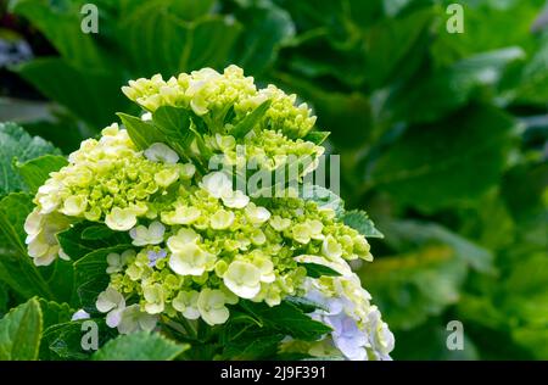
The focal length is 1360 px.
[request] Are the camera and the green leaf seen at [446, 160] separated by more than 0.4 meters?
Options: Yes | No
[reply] Yes
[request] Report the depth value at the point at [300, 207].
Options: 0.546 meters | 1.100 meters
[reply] 0.546 meters
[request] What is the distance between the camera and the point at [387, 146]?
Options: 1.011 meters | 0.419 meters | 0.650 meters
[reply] 1.011 meters
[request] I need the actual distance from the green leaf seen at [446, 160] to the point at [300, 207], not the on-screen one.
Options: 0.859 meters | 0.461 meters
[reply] 0.461 meters
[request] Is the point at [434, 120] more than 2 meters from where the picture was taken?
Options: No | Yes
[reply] No
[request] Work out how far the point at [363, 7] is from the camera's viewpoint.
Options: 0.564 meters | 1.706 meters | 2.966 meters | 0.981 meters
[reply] 0.981 meters
